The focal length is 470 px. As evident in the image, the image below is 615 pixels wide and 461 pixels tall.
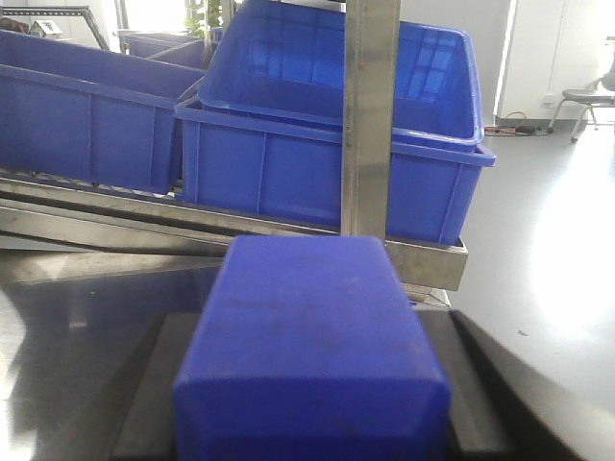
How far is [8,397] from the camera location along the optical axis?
433mm

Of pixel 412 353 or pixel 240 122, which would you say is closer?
pixel 412 353

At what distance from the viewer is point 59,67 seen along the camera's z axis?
3.144ft

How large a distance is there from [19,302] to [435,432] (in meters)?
0.631

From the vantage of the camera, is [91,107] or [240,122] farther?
[91,107]

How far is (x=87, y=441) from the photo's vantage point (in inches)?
2.82

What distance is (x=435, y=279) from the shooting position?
0.736 meters

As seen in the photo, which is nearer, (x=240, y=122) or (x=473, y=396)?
(x=473, y=396)

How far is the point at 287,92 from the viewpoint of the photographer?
0.955m

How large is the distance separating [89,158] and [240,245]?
75.9cm

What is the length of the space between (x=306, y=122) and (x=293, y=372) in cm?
64.3

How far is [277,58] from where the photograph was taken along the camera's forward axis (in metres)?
0.941

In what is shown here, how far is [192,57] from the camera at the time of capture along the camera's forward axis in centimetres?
129.2

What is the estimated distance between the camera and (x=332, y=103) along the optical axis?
0.954 m

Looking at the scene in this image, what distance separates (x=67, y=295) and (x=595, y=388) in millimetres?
1590

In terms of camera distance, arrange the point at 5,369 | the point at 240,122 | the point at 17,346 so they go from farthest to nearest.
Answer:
the point at 240,122
the point at 17,346
the point at 5,369

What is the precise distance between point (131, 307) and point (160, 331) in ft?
1.687

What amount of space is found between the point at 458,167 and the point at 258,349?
66.8 centimetres

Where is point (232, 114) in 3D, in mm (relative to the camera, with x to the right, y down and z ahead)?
(-112, -149, 711)

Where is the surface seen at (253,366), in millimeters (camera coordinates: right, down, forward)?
(-8, 23, 73)

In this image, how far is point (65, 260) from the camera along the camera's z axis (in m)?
0.678

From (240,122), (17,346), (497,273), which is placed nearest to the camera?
(17,346)

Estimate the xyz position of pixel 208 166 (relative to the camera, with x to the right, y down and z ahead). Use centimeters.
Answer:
(-15.3, -7.4, 73.2)
